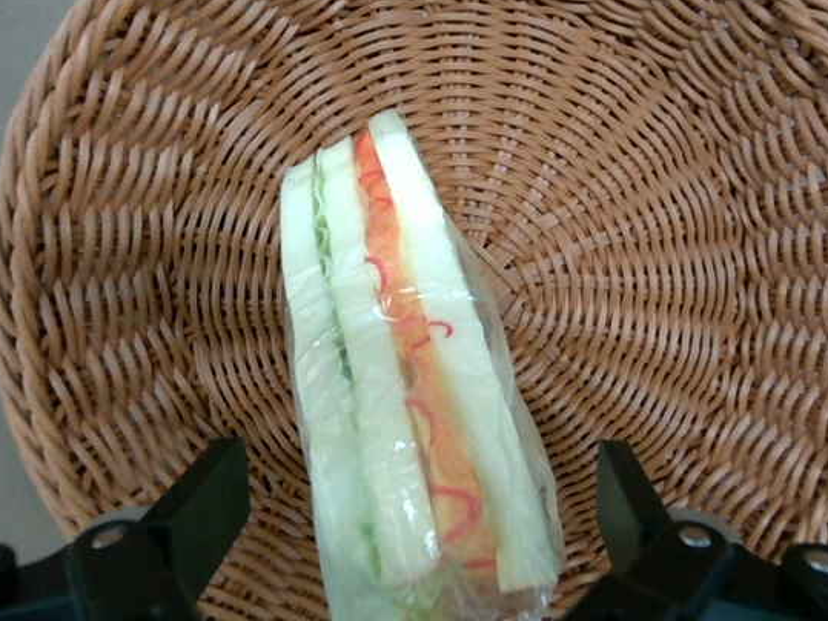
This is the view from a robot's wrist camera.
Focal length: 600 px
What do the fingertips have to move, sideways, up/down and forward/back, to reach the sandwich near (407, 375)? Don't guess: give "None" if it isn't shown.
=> 0.3 cm left, 2.9 cm up and 1.8 cm back to reach the sandwich near (407, 375).
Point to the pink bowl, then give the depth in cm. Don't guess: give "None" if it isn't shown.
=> None
